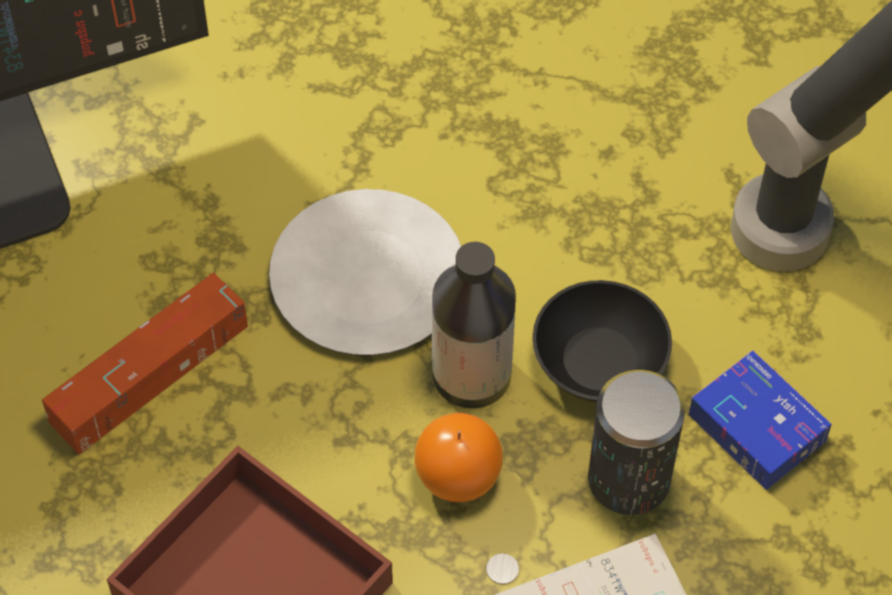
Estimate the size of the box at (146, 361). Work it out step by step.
Actual span: about 18.1 cm
Edges: (56, 429), (236, 294)
Span in the image = sqrt((236 - 56)^2 + (429 - 294)^2) = 225 px
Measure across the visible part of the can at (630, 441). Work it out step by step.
Actual span: about 6.4 cm
Edges: (593, 435), (677, 449)
Span in the image = sqrt((677 - 593)^2 + (449 - 435)^2) = 85 px
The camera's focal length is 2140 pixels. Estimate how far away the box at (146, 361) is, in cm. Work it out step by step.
Depth = focal length * actual span / span in the image = 2140 * 18.1 / 225 = 172.2 cm
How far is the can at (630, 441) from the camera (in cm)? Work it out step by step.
Depth = focal length * actual span / span in the image = 2140 * 6.4 / 85 = 161.1 cm
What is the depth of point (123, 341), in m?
1.723
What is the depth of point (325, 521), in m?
1.648
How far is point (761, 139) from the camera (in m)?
1.697
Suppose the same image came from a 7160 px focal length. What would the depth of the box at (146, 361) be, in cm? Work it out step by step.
Depth = focal length * actual span / span in the image = 7160 * 18.1 / 225 = 576.0 cm
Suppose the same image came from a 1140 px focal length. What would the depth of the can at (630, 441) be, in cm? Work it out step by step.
Depth = focal length * actual span / span in the image = 1140 * 6.4 / 85 = 85.8 cm
